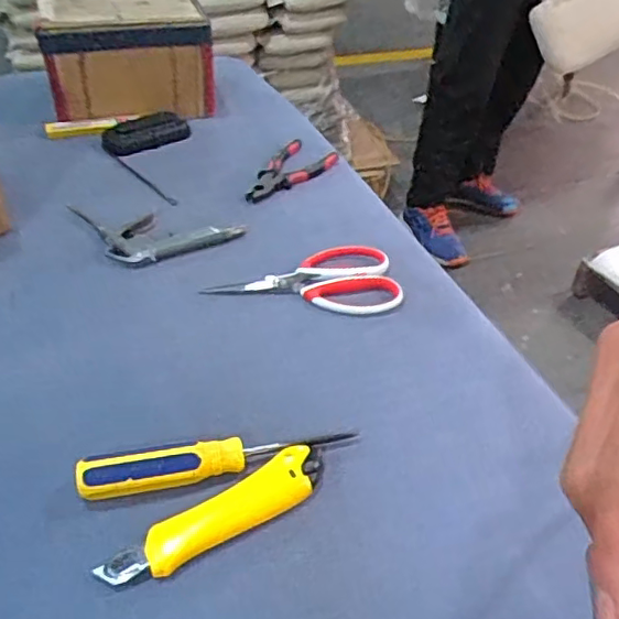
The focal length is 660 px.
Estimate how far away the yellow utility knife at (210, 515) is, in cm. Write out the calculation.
Edges: (106, 583), (318, 459)
Real size parallel to the image plane ≈ 16.5 cm
Apparent size = √((318 - 106)² + (583 - 459)²) = 246 px
Distance from the camera = focal length · real size / apparent size = 660 · 16.5 / 246 = 44.3 cm
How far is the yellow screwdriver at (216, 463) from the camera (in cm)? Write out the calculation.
Edges: (75, 478), (356, 437)
Real size parallel to the image plane ≈ 20.2 cm
Apparent size = √((356 - 75)² + (478 - 437)²) = 284 px
Distance from the camera = focal length · real size / apparent size = 660 · 20.2 / 284 = 46.9 cm
